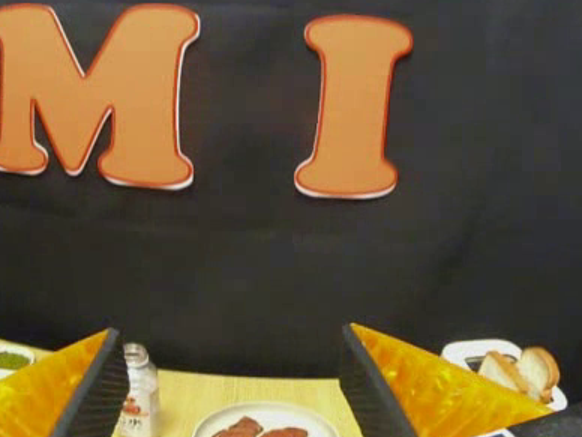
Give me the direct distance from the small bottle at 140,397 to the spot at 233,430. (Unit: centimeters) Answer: 16.0 cm
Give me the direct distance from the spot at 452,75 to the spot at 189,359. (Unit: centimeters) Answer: 69.4 cm
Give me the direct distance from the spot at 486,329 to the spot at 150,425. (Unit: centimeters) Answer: 60.1 cm
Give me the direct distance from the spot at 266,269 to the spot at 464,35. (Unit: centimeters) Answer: 51.6 cm
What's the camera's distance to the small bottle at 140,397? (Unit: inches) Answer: 21.3 in
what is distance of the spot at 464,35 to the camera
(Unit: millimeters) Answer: 656 mm
